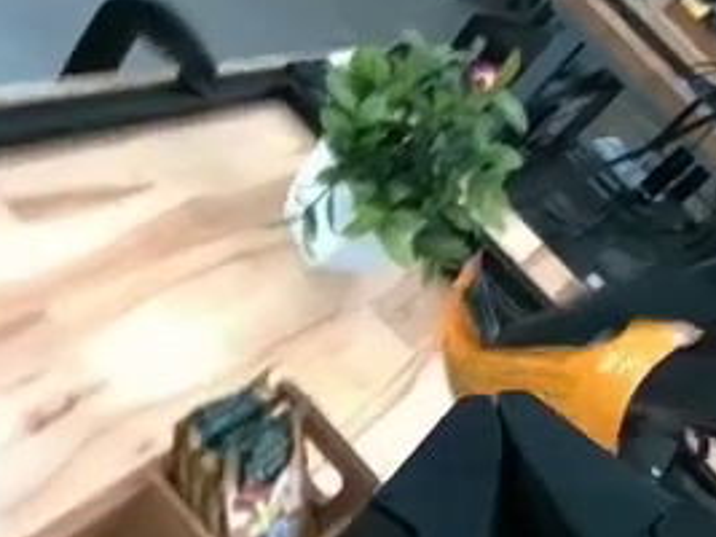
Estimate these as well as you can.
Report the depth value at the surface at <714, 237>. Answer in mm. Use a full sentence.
The depth of the surface at <714, 237> is 187 mm.

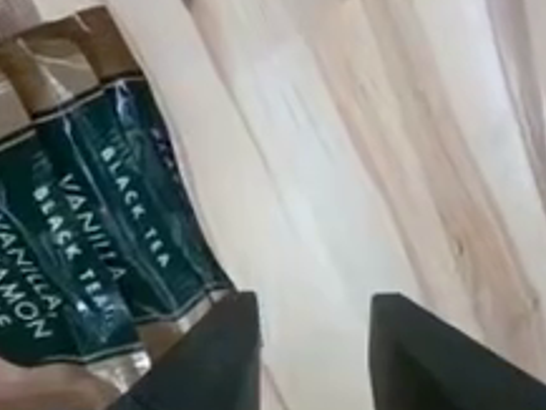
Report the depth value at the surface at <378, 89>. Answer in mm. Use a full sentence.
The depth of the surface at <378, 89> is 248 mm.

